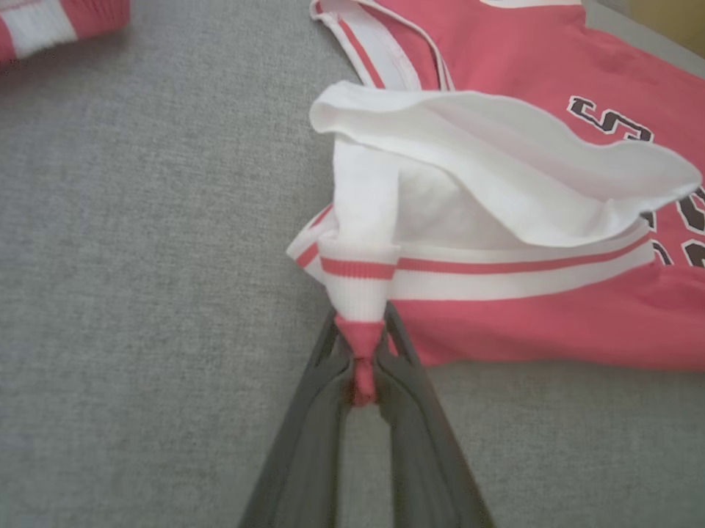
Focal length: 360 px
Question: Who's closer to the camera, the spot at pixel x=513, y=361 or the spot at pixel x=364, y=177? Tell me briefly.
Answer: Closer: the spot at pixel x=364, y=177

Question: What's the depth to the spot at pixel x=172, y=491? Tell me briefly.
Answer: 3.9 inches from the camera.

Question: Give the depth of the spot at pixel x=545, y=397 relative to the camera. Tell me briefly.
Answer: The depth is 5.4 inches.

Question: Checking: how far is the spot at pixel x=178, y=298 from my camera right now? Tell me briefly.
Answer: Roughly 4.4 inches.

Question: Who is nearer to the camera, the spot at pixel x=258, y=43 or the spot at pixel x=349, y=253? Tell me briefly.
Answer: Looks like the spot at pixel x=349, y=253.

